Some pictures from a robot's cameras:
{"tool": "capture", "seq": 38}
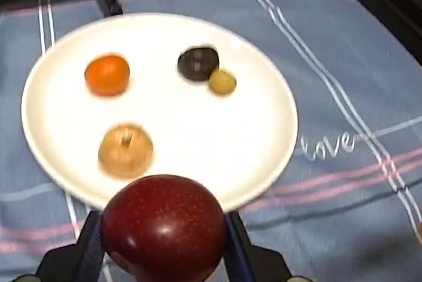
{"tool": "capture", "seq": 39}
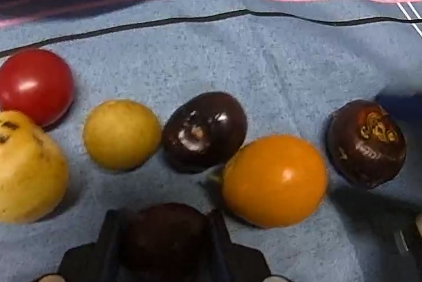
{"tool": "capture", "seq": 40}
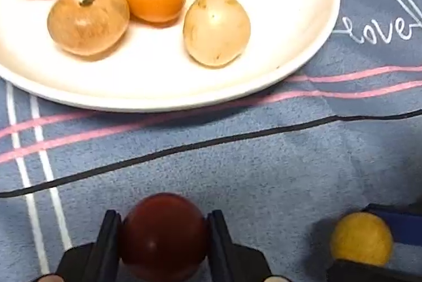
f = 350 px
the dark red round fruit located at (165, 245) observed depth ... 104 mm
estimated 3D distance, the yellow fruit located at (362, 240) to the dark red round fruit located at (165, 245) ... 76 mm
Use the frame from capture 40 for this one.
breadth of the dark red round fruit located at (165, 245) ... 31 mm
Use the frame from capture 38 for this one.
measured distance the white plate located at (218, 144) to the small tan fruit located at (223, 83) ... 65 mm
